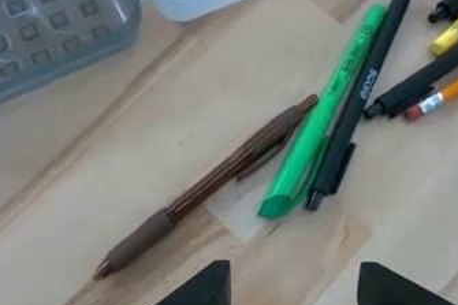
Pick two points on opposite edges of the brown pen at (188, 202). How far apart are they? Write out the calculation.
Physical size: about 14.5 cm
Edge pixels: (94, 278), (316, 101)
Size in pixels = sqrt((316 - 94)^2 + (278 - 101)^2) = 284 px
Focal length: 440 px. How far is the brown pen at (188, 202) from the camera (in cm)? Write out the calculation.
Distance from the camera = focal length * physical size / size in pixels = 440 * 14.5 / 284 = 22.5 cm
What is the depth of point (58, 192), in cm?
22.1
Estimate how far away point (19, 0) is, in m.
0.239
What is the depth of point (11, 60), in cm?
23.2
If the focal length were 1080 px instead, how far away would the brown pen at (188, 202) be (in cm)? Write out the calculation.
Distance from the camera = focal length * physical size / size in pixels = 1080 * 14.5 / 284 = 55.1 cm
